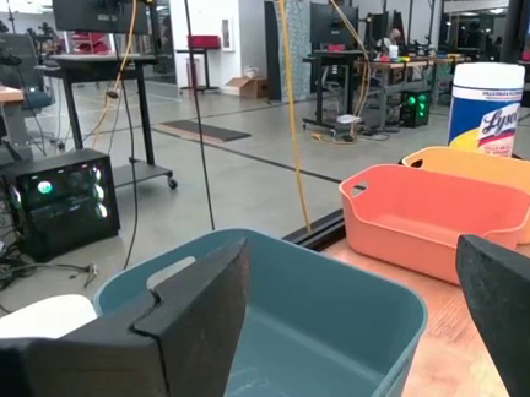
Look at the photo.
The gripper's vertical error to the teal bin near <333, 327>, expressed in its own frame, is 17 cm down.
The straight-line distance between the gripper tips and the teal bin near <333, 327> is 23 cm.
